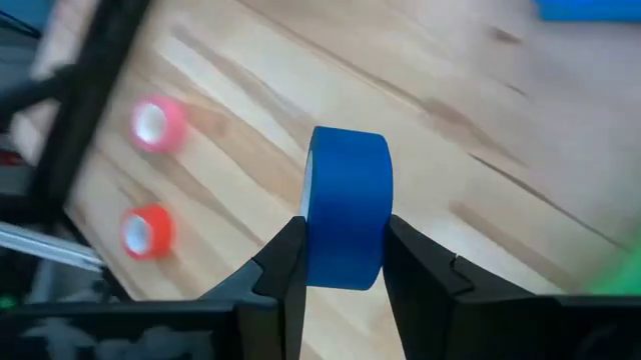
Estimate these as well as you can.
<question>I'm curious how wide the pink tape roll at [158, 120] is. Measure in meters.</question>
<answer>Maybe 0.063 meters.</answer>
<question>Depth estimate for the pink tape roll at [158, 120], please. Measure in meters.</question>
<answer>0.355 meters or so.</answer>
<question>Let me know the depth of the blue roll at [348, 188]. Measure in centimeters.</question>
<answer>The depth is 9.8 centimeters.</answer>
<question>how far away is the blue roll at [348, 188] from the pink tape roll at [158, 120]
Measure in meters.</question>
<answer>My estimate is 0.324 meters.</answer>
